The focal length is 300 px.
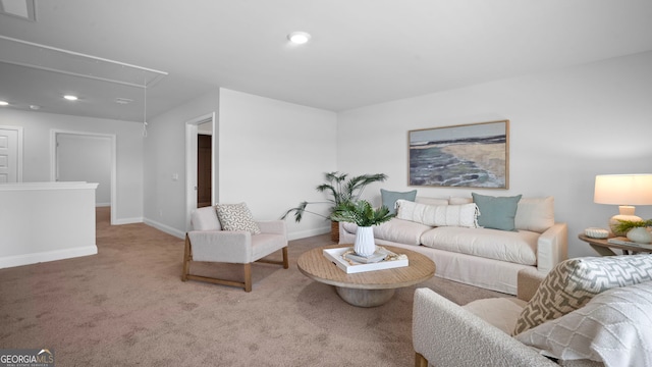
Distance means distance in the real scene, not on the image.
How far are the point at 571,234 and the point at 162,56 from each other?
4539 millimetres

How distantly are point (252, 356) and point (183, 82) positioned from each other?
3283 mm

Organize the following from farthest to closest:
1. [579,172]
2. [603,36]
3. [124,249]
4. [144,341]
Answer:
[124,249] → [579,172] → [603,36] → [144,341]

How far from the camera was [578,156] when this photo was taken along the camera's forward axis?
10.2ft

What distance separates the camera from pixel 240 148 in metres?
4.14

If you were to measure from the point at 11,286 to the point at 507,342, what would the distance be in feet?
12.9

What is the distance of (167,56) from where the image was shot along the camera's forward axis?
115 inches

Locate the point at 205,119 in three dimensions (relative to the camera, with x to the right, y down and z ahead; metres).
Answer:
(-1.72, -0.91, 4.26)

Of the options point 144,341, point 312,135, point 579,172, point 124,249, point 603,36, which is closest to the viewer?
point 144,341

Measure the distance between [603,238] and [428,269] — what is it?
1.59 m

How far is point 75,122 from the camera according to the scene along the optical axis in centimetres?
583

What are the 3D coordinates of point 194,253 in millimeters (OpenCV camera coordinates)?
(-1257, 665, 2855)

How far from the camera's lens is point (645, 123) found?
2.76 meters

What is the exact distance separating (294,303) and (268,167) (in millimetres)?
2474

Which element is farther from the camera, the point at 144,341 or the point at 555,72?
the point at 555,72

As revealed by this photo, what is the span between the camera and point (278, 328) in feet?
6.71

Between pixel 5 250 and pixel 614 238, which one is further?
pixel 5 250

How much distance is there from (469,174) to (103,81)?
4717 mm

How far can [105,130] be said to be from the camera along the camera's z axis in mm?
6102

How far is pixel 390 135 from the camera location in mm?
4684

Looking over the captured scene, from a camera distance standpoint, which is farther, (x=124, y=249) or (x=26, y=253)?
(x=124, y=249)

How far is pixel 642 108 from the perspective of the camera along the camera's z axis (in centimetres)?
278

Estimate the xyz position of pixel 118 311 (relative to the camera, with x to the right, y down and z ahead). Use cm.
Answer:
(-158, 98, 229)
